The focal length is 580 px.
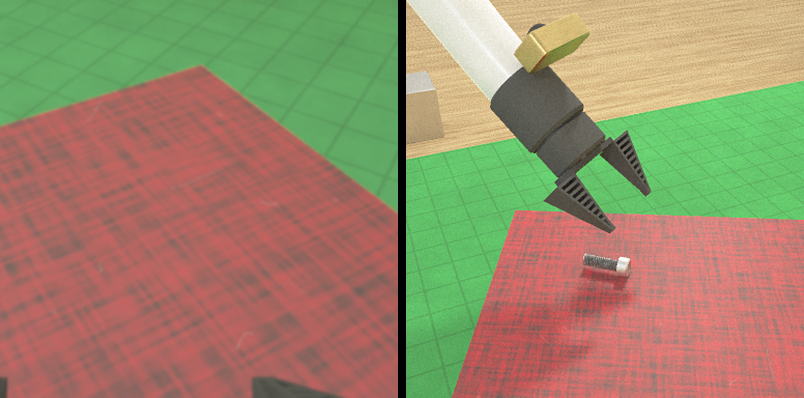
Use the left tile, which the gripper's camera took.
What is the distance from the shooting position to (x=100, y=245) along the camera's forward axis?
10.60 inches

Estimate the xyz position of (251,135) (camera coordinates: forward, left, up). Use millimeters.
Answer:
(345, -29, 36)

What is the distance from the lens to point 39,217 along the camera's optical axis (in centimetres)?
27.8

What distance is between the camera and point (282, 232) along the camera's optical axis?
0.289 metres

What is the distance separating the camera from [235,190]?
0.308 meters

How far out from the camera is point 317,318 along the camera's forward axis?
254mm

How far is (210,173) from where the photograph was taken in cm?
31.7

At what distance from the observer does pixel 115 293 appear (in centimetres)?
25.0

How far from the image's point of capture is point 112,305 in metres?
0.245

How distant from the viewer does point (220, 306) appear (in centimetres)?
25.2
